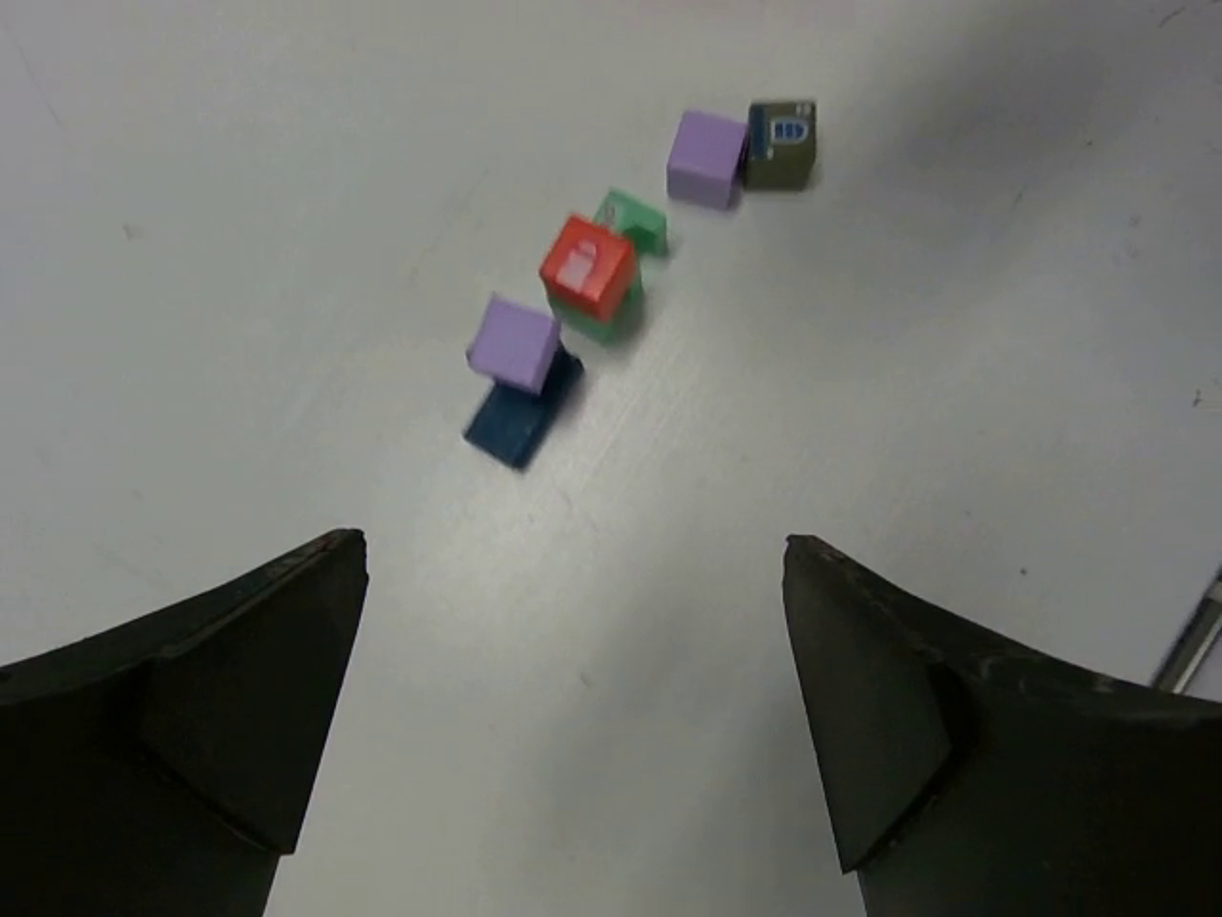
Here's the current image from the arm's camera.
Left or right: which way does the red-orange block at 587,272 travel to reach the cube at 783,144 in this shot?
=> right
Would the cube at 783,144 be narrow enough to fit between fingers spread 1 cm apart? True or false?
=> False
Based on the image, is the red-orange block at 587,272 less than 2.3 cm across? True or false?
=> False
what's the camera-frame offset from the green block at 631,218 to the red-orange block at 587,272 (left/right, up/down, forward/back)? [cm] Roughly is fine.
=> left: 2 / down: 3 / back: 3
Given a maximum jaw aperture of 2 cm, is the purple block at 707,153 too wide to be grasped between the jaws? True or false?
=> True
Along the camera's axes, how far is it from the purple block at 707,153 to the red-orange block at 587,272 in each of left/right, up/down and forward/back? [cm] Roughly is fine.
=> left: 5 / down: 6 / back: 3
